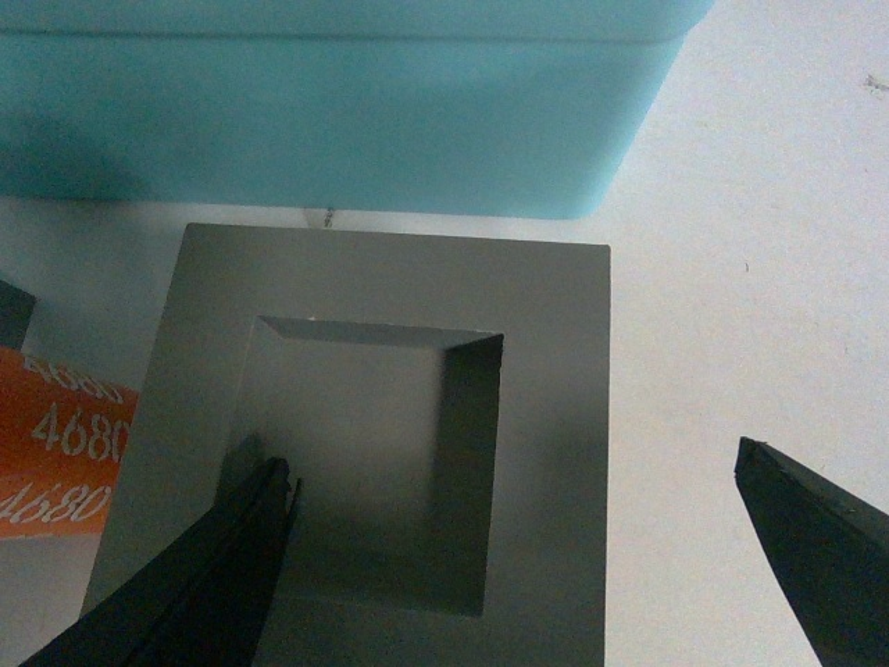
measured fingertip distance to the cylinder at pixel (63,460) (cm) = 10.4
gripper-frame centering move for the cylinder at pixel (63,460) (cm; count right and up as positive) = [-9.9, -2.0]
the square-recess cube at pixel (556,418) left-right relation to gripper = right
